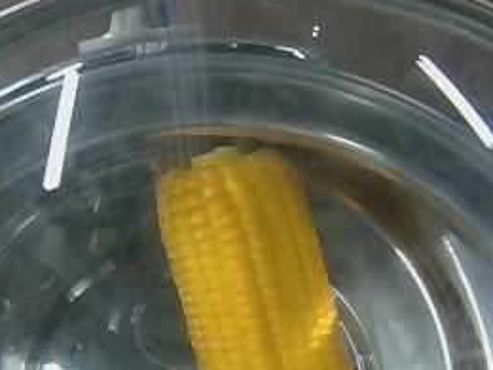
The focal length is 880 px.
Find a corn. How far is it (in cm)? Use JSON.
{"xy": [239, 238], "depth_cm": 26.3}
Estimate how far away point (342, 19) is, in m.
0.191
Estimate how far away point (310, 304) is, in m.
0.272
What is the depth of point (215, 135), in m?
0.226
